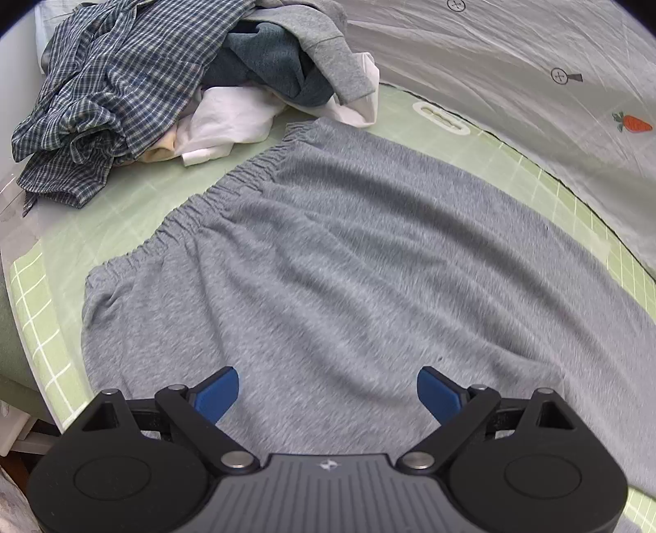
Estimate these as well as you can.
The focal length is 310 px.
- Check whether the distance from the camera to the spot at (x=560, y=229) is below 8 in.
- No
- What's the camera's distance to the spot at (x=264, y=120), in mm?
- 298 mm
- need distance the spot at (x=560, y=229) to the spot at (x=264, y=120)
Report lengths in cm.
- 39.0 cm
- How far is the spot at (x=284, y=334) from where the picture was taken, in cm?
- 19.6 cm
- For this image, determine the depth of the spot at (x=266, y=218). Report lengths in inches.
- 9.3 in
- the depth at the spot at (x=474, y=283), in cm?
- 21.8 cm
